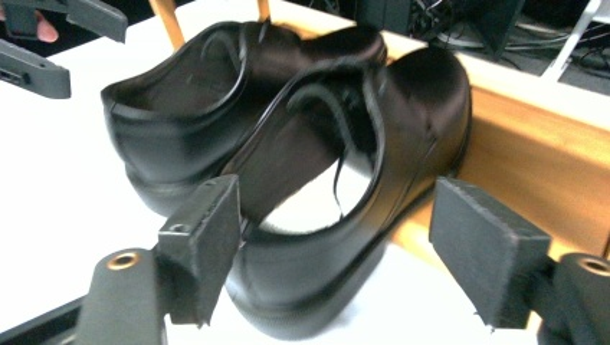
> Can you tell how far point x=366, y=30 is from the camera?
approx. 12.5 in
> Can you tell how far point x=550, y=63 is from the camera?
approx. 64.3 in
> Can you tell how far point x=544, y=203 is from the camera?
approx. 9.0 in
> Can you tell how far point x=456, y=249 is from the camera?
approx. 3.4 in
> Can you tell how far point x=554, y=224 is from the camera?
approx. 8.5 in
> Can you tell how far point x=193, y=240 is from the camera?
approx. 2.6 in
